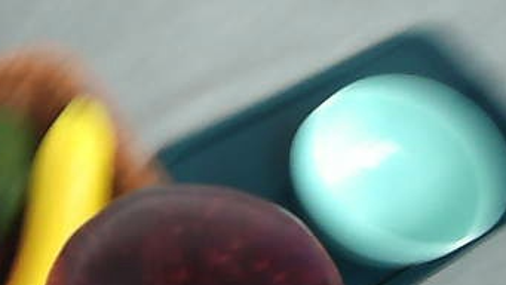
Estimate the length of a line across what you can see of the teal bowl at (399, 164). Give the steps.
Physical size ≈ 12.1 cm
Edge pixels: (351, 85), (450, 251)
Size in pixels = √((450 - 351)² + (251 - 85)²) = 193 px
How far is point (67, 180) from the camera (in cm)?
37.4
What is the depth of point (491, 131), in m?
0.504
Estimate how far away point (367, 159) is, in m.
0.475
